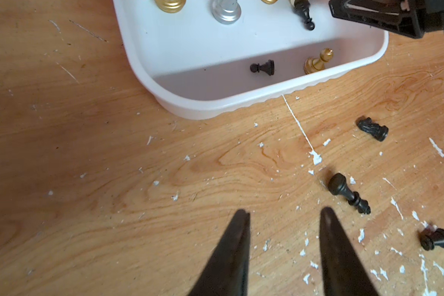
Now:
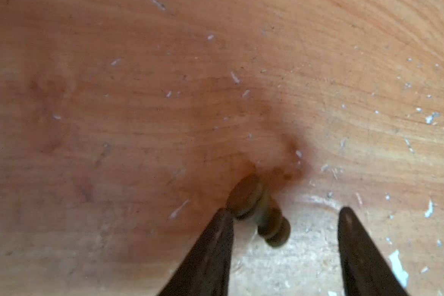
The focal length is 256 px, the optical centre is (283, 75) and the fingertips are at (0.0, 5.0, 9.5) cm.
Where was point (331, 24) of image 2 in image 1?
[173, 243]
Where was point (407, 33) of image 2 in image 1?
[225, 208]
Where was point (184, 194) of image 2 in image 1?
out of view
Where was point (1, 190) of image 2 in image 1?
out of view
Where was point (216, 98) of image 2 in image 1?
out of view
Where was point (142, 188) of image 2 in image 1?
out of view
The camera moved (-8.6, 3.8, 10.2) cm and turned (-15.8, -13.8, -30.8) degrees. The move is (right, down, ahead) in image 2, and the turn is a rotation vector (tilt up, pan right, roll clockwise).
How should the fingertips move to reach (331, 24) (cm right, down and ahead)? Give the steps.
Same point in image 1: (173, 243)
Lens distortion: small
Corrected for the turn = (173, 243) rotated by (15.8, 13.8, 30.8) degrees = (205, 100)
Disparity in x = 205 - 331 = -126 px
Pixels from centre = 205 - 283 = -78 px
Depth = (focal length × move right - pixels from centre × move ahead) / disparity = (256 × (-8.6) - (-78) × 10.2) / (-126) = (-2201.6 - (-795.6)) / (-126) = -1406 / (-126) = 11.2 cm
Right of the camera = (x - centre x) × depth / focal length = (331 - 283) × 11.2 / 256 = 2.1 cm
Down from the camera = (y - centre y) × depth / focal length = (24 - 75) × 11.2 / 256 = -2.2 cm
Offset = (right, down, depth) - fingertips = (2.1, -2.2, 11.2) - (0.0, 5.0, 9.5) = (2.1, -7.2, 1.7) cm
Is that point where the fingertips would close? no
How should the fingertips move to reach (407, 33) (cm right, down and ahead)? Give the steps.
Same point in image 1: (225, 208)
Lens distortion: small
Corrected for the turn = (225, 208) rotated by (15.8, 13.8, 30.8) degrees = (252, 100)
Disparity in x = 252 - 407 = -155 px
Pixels from centre = 252 - 283 = -31 px
Depth = (focal length × move right - pixels from centre × move ahead) / disparity = (256 × (-8.6) - (-31) × 10.2) / (-155) = (-2201.6 - (-316.2)) / (-155) = -1885.4 / (-155) = 12.2 cm
Right of the camera = (x - centre x) × depth / focal length = (407 - 283) × 12.2 / 256 = 5.9 cm
Down from the camera = (y - centre y) × depth / focal length = (33 - 75) × 12.2 / 256 = -2.0 cm
Offset = (right, down, depth) - fingertips = (5.9, -2.0, 12.2) - (0.0, 5.0, 9.5) = (5.9, -7.0, 2.7) cm
Is that point where the fingertips would close? no
